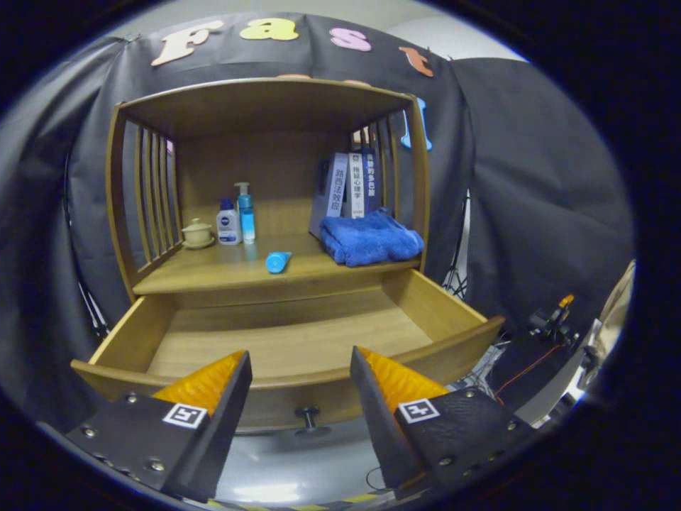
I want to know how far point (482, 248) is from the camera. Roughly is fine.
About 1.04 m
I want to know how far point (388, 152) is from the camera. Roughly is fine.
About 0.50 m
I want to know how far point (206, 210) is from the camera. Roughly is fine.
About 0.59 m
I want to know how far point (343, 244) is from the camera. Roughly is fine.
About 0.40 m
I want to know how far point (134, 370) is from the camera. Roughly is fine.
About 0.20 m
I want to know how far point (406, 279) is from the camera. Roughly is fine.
About 0.47 m
